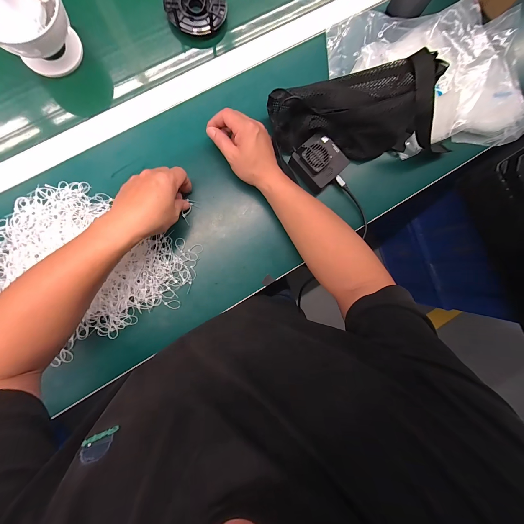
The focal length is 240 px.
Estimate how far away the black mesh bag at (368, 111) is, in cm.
38.8
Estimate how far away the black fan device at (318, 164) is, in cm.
40.6
